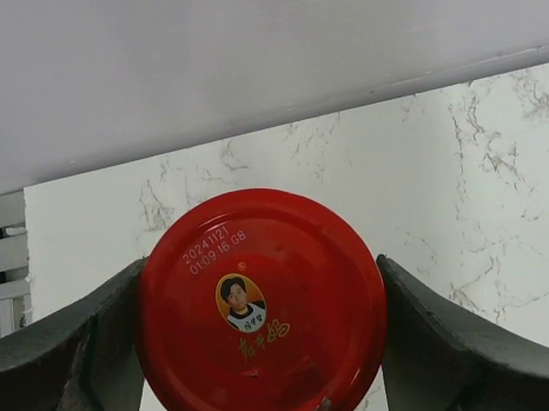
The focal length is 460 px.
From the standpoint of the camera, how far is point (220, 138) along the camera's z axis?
0.281 metres

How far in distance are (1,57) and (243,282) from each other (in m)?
0.141

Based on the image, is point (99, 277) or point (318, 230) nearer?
point (318, 230)

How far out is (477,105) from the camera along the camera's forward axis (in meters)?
0.255

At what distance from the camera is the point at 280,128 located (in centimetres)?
27.0

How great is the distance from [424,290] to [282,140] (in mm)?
171

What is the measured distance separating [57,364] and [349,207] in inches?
7.64

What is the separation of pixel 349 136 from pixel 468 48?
0.248 ft

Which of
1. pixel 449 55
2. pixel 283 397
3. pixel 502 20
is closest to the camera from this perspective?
pixel 283 397

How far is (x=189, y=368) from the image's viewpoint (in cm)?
11.4

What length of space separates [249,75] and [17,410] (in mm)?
189

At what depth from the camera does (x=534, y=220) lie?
0.238 m

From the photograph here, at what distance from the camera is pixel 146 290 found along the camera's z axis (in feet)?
0.394

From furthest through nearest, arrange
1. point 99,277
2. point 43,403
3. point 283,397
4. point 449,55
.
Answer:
point 99,277
point 449,55
point 283,397
point 43,403

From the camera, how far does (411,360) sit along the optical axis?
0.359 ft

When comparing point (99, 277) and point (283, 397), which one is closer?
point (283, 397)

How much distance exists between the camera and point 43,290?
272 millimetres

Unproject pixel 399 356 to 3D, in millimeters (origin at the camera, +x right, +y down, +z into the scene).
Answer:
(33, 39, 119)

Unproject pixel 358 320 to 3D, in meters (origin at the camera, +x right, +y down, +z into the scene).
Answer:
(0.021, 0.028, 0.113)

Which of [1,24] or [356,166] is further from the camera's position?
[356,166]

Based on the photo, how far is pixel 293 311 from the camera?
0.375 feet

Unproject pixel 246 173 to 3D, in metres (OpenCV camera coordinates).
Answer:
(-0.016, -0.018, 0.268)

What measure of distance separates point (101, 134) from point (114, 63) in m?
0.068
